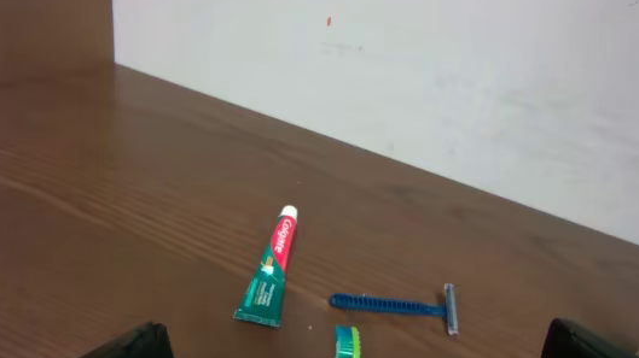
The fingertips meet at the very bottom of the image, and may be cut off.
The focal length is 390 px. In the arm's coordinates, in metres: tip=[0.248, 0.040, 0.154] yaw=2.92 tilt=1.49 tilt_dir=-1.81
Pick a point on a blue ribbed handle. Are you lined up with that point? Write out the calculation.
Blue ribbed handle: pixel (343, 301)
Spot straight below the gripper: below the picture
Gap right in the picture ≈ 0.041 m
Gap up in the picture ≈ 0.176 m
Picture right, in the arm's axes = (cos(yaw), sin(yaw)) = (cos(2.92), sin(2.92)) = (-0.976, 0.220)
Picture up, in the arm's axes = (-sin(yaw), cos(yaw)) = (-0.220, -0.976)
Move = gap right × picture right + gap up × picture up = 0.041 × (-0.976, 0.220) + 0.176 × (-0.220, -0.976) = (-0.079, -0.163) m
Target = tip + move = (0.248, 0.040) + (-0.079, -0.163) = (0.169, -0.123) m
Length of the move = √((-0.079)² + (-0.163)²) = 0.181 m
Lined up (within 0.02 m)? 0.181 ≥ 0.02, so no
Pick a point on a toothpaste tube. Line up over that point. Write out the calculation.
Toothpaste tube: pixel (257, 310)
Spot straight below the gripper: below the picture
Gap right in the picture ≈ -0.026 m
Gap up in the picture ≈ 0.147 m
Picture right, in the arm's axes = (cos(yaw), sin(yaw)) = (cos(2.92), sin(2.92)) = (-0.976, 0.220)
Picture up, in the arm's axes = (-sin(yaw), cos(yaw)) = (-0.220, -0.976)
Move = gap right × picture right + gap up × picture up = -0.026 × (-0.976, 0.220) + 0.147 × (-0.220, -0.976) = (-0.007, -0.149) m
Target = tip + move = (0.248, 0.040) + (-0.007, -0.149) = (0.241, -0.109) m
Length of the move = √((-0.007)² + (-0.149)²) = 0.149 m
Lined up before moving (within 0.02 m)? 0.149 ≥ 0.02, so no
